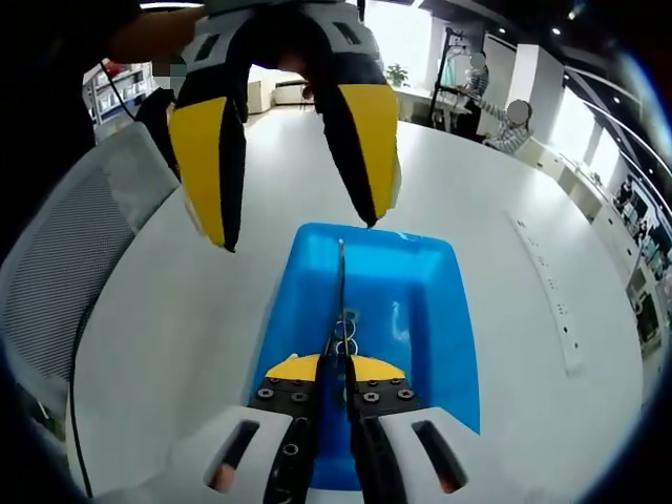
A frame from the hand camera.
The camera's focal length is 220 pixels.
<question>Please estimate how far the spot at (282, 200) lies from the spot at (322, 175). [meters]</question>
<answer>About 0.082 m.</answer>
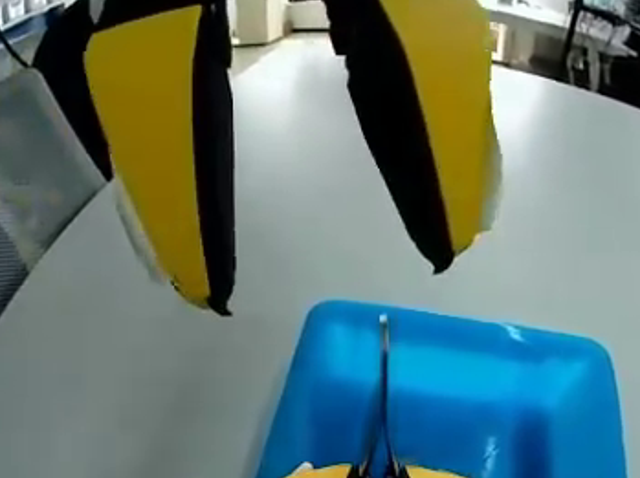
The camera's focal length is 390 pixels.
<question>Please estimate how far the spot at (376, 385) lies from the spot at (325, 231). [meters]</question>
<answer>About 0.122 m.</answer>
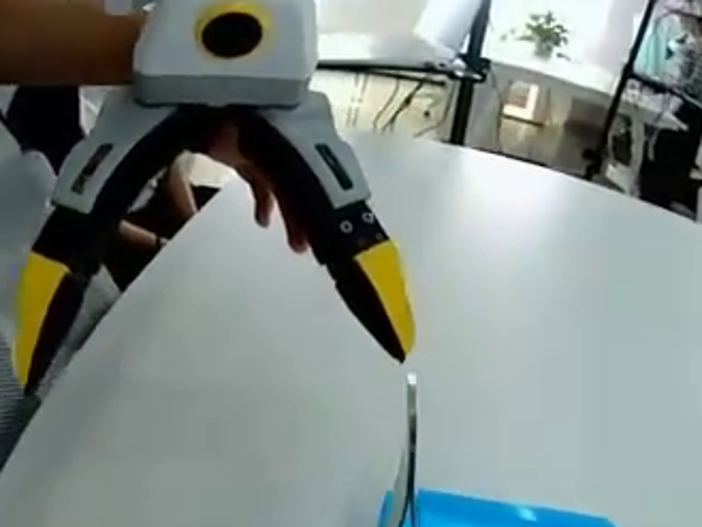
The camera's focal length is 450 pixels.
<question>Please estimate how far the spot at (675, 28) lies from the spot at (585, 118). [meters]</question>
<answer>About 1.165 m.</answer>
